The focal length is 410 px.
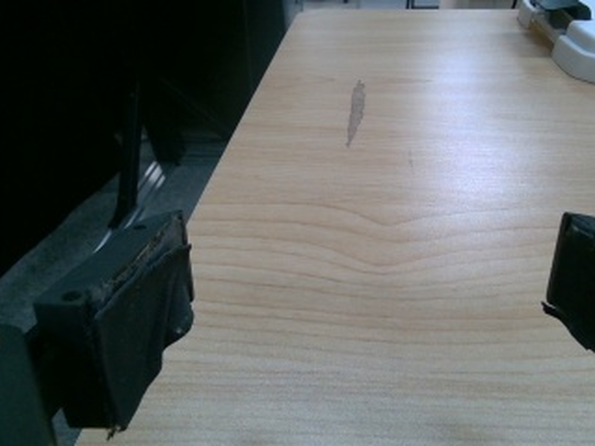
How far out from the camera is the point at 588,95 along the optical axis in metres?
0.267

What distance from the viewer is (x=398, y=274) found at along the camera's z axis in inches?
6.26

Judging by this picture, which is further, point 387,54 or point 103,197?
point 103,197

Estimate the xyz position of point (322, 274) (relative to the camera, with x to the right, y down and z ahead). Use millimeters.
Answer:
(10, 21, 162)

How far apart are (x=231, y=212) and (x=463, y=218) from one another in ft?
0.357

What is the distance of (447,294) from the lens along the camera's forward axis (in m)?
0.149

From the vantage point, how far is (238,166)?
0.225m

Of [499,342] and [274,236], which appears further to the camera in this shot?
[274,236]

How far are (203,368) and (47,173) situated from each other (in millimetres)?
1148

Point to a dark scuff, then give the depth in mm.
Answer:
(356,99), 279 mm

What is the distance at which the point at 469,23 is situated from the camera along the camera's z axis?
1.318 feet

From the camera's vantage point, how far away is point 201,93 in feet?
4.127

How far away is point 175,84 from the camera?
1212mm

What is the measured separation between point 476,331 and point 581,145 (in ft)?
0.510

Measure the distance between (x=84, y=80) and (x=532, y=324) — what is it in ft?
4.042

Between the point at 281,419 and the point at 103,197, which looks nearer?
the point at 281,419

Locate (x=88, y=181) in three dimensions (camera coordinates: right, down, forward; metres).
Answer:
(-0.598, -0.121, 1.206)

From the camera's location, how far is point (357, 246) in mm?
172
